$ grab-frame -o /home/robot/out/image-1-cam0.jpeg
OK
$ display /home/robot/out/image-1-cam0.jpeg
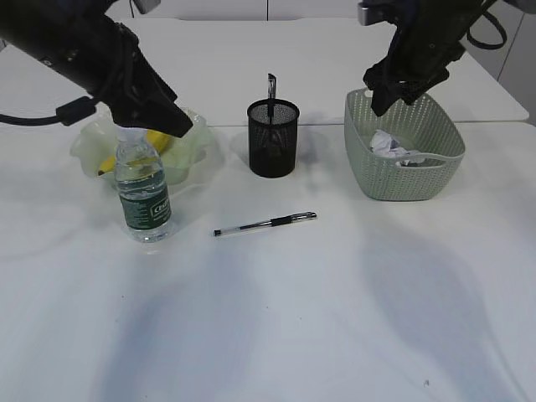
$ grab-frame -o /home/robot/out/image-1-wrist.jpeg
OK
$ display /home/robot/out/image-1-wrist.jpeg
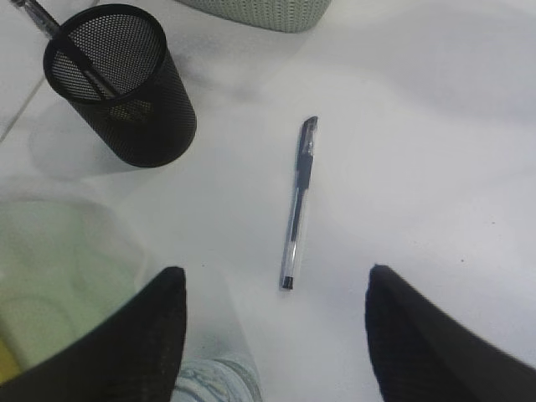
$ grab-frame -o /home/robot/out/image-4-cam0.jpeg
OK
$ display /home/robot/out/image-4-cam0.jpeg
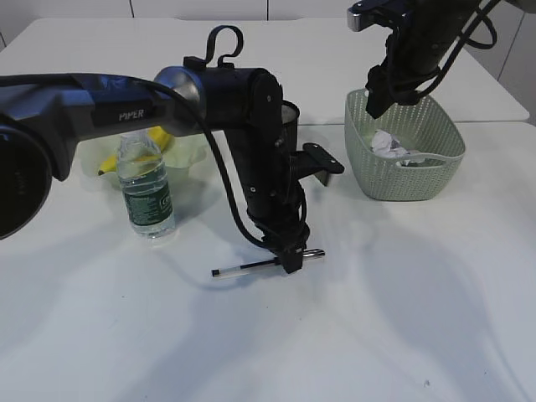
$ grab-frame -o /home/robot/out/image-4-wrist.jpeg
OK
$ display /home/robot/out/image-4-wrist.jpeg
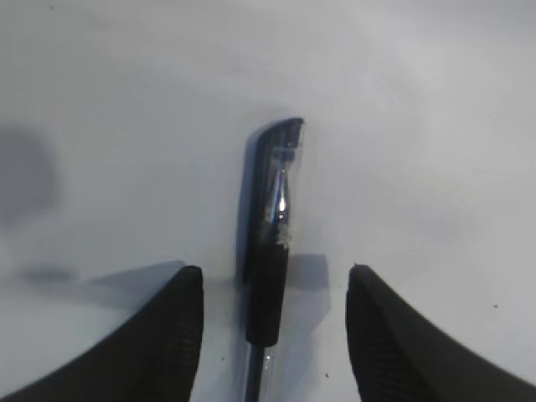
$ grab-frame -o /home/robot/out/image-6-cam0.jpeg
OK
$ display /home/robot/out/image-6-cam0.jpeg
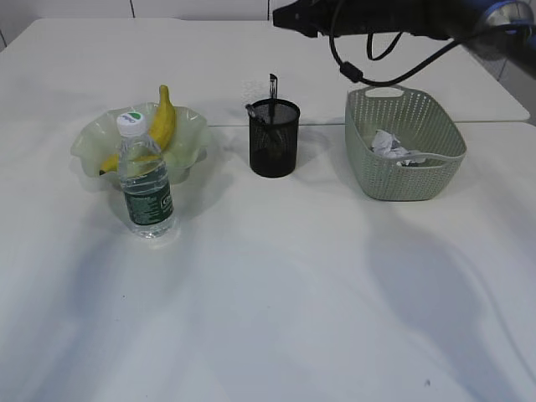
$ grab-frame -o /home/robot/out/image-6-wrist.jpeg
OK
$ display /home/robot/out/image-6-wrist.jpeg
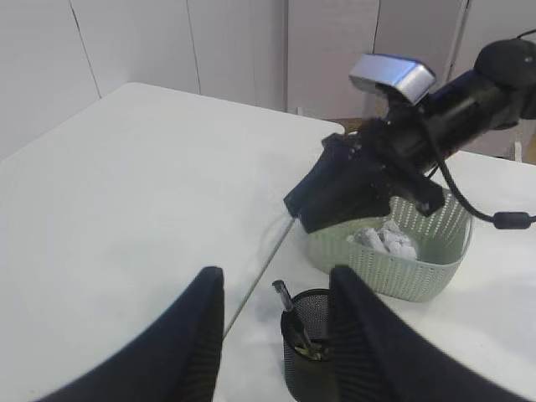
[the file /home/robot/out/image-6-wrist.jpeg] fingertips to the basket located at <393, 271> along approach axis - 33.5 cm
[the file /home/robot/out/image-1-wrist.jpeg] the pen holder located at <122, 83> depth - 35.0 cm
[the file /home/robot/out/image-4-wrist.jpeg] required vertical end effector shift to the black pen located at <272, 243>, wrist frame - 1.5 cm up
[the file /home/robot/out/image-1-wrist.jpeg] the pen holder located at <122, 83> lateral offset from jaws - 12.8 cm left
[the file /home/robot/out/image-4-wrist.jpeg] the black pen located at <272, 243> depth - 11.9 cm
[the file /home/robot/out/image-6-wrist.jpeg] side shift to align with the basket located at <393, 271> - 14.9 cm right
